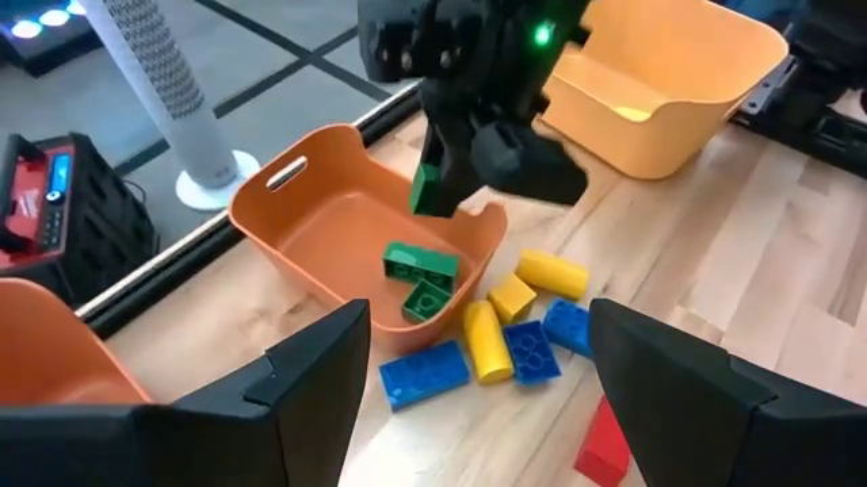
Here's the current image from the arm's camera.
Would moving the gripper 31 inches in its pointing direction leave it still before the small orange bin seen at (x=323, y=222)? True or false?
False
what in-plane offset gets the end effector aligned with the red block seen at (x=603, y=455) in the wrist cam view
(in inches) Leave out the unit. Positive means right and down.
[+4.1, +7.1]
What's the sideways correction so the jaws line up with the small orange bin seen at (x=323, y=222) in inches? Leave out the unit. Positive means right.
-5.0
Is the green block seen at (x=413, y=263) left or right of the robot hand?
left
Find the distance between the red block seen at (x=603, y=455) and the camera. (in inches) Leave out the unit.
11.8
